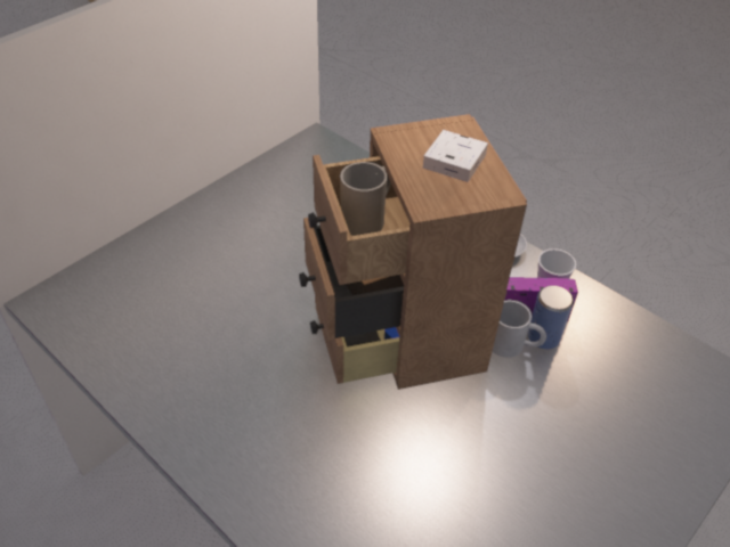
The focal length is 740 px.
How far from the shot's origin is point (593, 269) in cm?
265.8

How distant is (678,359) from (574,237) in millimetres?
1340

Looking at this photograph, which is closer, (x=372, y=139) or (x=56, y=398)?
(x=372, y=139)

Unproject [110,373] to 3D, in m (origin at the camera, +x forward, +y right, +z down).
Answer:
(1.417, -0.493, 0.193)

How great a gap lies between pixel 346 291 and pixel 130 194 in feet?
1.973

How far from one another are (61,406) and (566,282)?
4.099 ft

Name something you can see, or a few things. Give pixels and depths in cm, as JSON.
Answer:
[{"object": "box", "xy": [455, 155], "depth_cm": 117.8}, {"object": "mug", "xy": [514, 336], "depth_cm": 142.3}, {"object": "can", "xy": [551, 316], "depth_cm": 141.2}, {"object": "cup", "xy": [556, 264], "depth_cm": 159.0}]

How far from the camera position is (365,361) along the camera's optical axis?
1.366 meters

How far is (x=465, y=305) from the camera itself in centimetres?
127.8

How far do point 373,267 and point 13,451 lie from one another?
145.5 cm

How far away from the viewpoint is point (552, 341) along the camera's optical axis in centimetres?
146.4

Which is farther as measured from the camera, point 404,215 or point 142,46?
point 142,46

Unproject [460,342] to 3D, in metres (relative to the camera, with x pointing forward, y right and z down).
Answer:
(1.350, 0.173, 0.125)

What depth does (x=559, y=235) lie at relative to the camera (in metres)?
2.779

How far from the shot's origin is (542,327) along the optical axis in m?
1.442

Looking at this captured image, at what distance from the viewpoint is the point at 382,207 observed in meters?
1.250

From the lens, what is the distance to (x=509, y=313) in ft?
4.850
